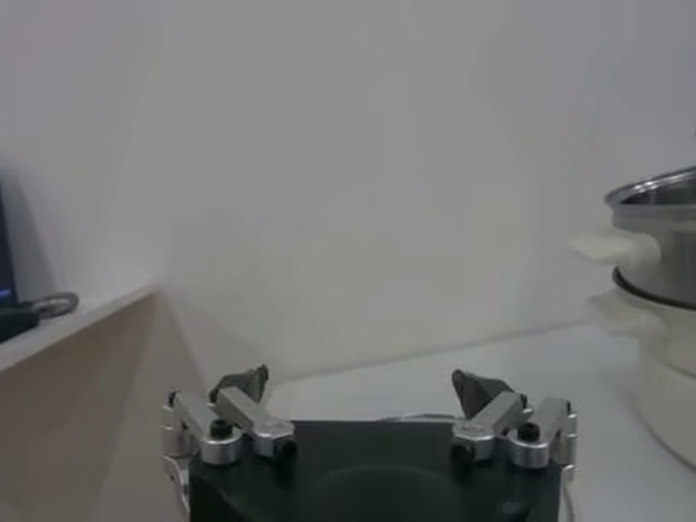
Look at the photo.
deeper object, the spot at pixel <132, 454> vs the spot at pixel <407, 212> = the spot at pixel <132, 454>
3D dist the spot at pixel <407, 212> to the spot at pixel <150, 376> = 50.2 cm
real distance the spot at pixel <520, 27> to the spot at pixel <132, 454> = 90.4 cm
